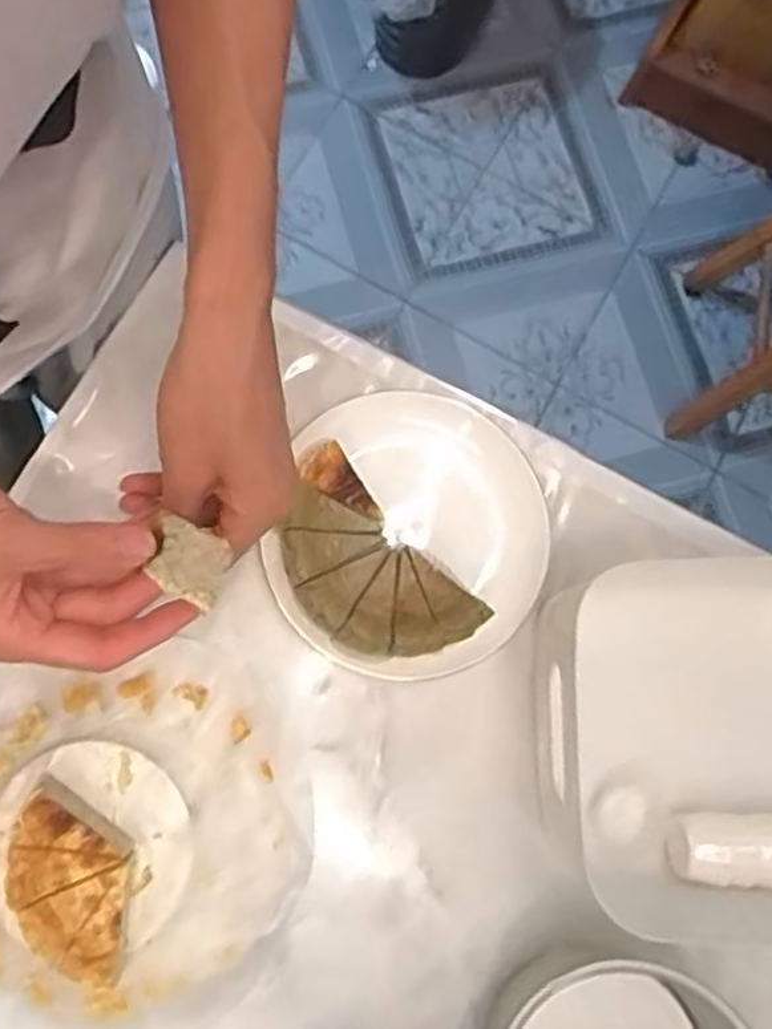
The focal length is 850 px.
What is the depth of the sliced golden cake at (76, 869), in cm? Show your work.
Edges: (74, 793), (55, 968)
True size ≈ 11.0 cm
Apparent size = √((74 - 55)² + (968 - 793)²) = 176 px
Depth = focal length × true size / apparent size = 850 × 11.0 / 176 = 53.1 cm
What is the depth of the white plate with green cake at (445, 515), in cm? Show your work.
Edges: (401, 389), (401, 682)
True size ≈ 19.7 cm
Apparent size = 682 - 389 = 293 px
Depth = focal length × true size / apparent size = 850 × 19.7 / 293 = 57.2 cm
